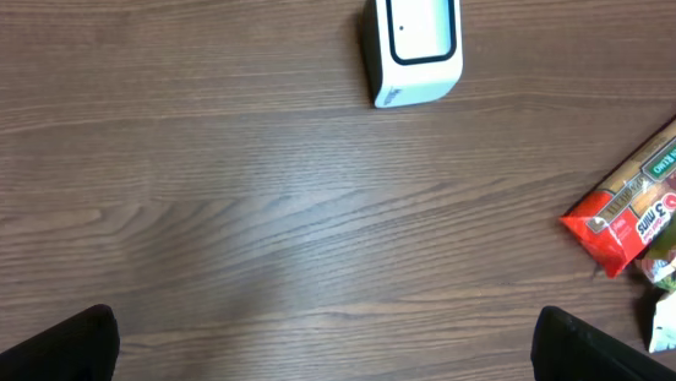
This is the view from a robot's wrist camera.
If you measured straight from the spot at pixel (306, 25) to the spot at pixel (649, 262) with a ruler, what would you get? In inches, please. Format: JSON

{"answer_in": 18.5}

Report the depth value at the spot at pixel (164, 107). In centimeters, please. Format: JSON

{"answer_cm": 40.5}

